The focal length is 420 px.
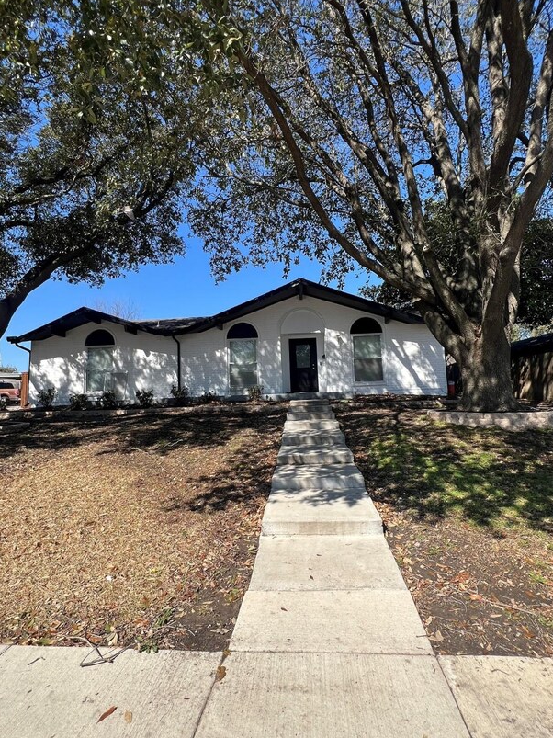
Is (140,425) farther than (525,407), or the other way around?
(140,425)

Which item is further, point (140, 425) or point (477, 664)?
point (140, 425)

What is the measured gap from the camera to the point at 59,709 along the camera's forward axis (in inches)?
87.8

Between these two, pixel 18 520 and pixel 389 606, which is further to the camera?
pixel 18 520

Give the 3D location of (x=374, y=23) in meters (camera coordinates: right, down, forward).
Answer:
(1.83, -6.45, 7.74)

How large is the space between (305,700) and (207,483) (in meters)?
3.67

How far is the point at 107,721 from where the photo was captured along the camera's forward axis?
7.00ft

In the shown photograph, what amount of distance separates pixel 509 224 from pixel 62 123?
374 inches

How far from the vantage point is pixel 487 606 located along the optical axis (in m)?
3.02

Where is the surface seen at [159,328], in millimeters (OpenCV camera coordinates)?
(-4272, -1475, 15241)

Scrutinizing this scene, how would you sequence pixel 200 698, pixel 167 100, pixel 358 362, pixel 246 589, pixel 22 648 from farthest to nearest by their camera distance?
1. pixel 358 362
2. pixel 167 100
3. pixel 246 589
4. pixel 22 648
5. pixel 200 698

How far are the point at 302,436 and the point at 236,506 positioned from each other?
3.00 m

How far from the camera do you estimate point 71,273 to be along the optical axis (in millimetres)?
13549

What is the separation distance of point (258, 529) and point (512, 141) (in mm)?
7459

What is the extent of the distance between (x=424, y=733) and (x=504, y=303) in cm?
736

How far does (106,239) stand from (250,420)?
22.0ft

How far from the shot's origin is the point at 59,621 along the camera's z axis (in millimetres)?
3033

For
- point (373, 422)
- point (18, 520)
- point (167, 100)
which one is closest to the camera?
point (18, 520)

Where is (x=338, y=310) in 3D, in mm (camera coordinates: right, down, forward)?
(2151, -2040, 14465)

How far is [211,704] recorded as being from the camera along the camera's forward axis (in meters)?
2.23

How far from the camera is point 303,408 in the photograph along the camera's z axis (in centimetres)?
1115

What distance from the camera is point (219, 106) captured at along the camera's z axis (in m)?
7.42

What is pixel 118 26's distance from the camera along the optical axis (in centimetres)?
435
